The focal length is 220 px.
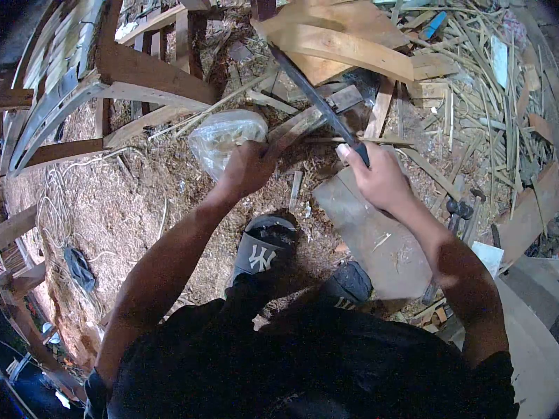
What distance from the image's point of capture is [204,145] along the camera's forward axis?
40.0 centimetres

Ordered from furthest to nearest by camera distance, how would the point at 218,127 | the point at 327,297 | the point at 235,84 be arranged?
1. the point at 327,297
2. the point at 235,84
3. the point at 218,127

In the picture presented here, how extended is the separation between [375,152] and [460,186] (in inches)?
13.24

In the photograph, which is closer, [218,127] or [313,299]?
[218,127]

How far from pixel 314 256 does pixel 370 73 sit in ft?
1.40

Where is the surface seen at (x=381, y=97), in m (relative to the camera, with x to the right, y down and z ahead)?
(0.209, -0.235, 0.365)

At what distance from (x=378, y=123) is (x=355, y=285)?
368 millimetres

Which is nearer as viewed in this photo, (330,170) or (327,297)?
(330,170)

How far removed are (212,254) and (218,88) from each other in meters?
0.40

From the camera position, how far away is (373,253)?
44.2 cm

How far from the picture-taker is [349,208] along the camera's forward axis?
1.401 feet

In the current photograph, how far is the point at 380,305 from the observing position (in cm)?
49.4

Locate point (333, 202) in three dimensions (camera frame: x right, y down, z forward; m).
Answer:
(0.110, -0.016, 0.428)

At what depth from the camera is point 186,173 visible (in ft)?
1.46

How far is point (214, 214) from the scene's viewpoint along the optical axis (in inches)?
11.82

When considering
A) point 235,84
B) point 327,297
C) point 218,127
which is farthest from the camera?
point 327,297

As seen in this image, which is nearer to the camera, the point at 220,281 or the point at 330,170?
the point at 330,170

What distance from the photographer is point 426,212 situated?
25.9 cm

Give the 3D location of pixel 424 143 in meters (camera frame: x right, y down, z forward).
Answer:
(0.320, -0.152, 0.383)

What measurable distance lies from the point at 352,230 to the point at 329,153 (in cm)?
16.8

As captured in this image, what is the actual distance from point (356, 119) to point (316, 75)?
154mm

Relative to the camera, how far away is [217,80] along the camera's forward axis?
0.40 m

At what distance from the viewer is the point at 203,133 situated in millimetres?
366
